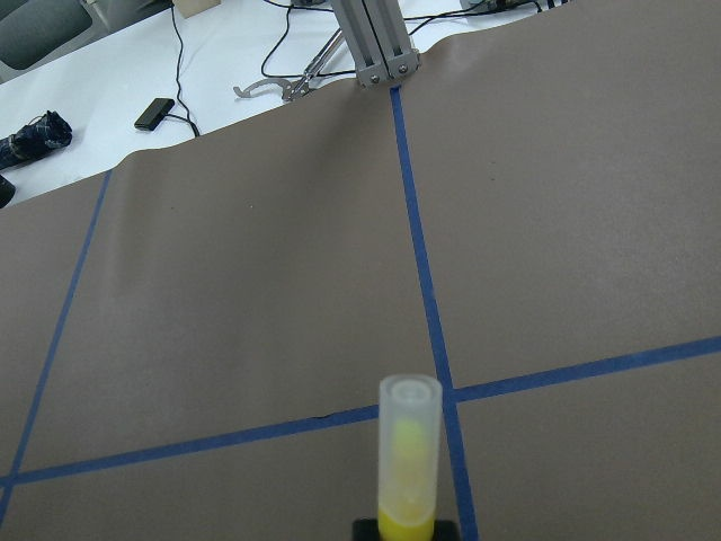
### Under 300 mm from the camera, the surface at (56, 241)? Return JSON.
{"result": false}

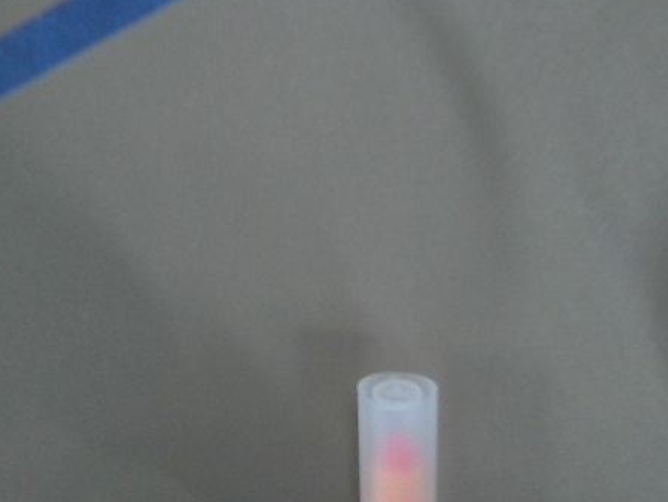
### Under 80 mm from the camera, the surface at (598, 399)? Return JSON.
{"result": false}

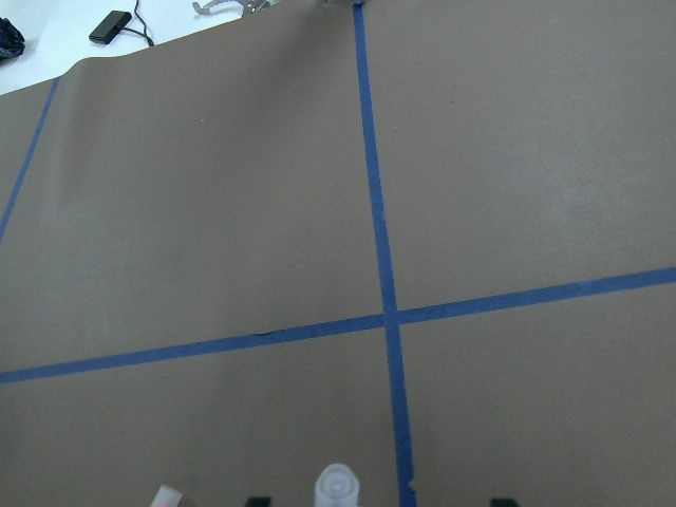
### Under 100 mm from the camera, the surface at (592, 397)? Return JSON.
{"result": false}

